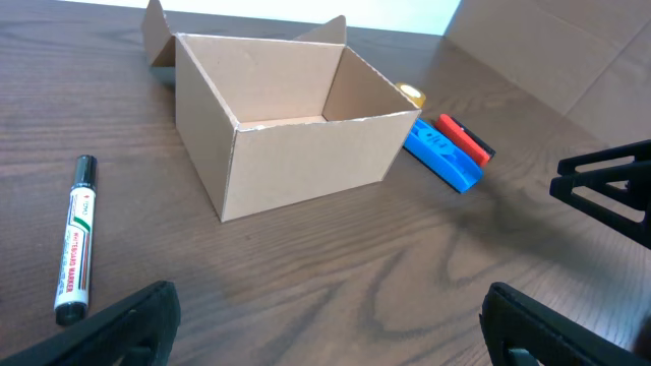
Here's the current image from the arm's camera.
Left/right offset of the blue case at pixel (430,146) with respect to the end effector? A rough figure will do.
13 centimeters right.

Along the tool's pointing axis, how far past the tip is the blue case? A rough figure will do.
34 centimeters.

